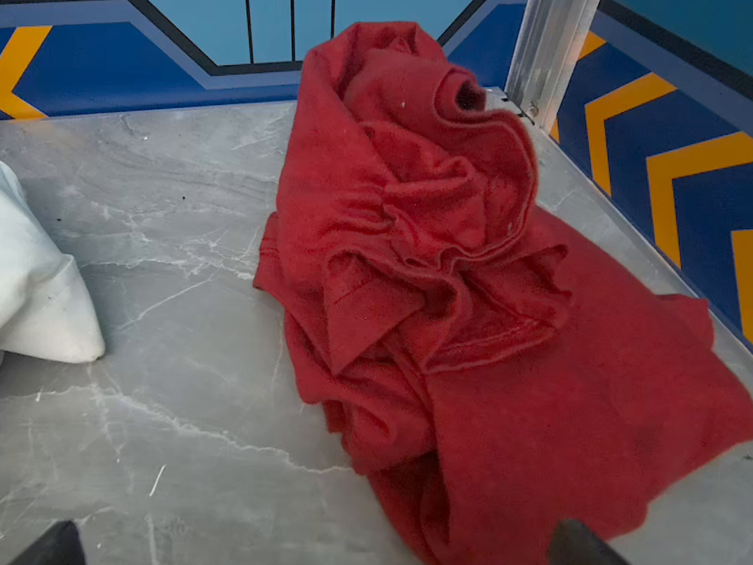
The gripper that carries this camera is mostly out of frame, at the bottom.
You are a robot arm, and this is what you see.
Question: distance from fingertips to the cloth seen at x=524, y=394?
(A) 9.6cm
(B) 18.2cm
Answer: (A) 9.6cm

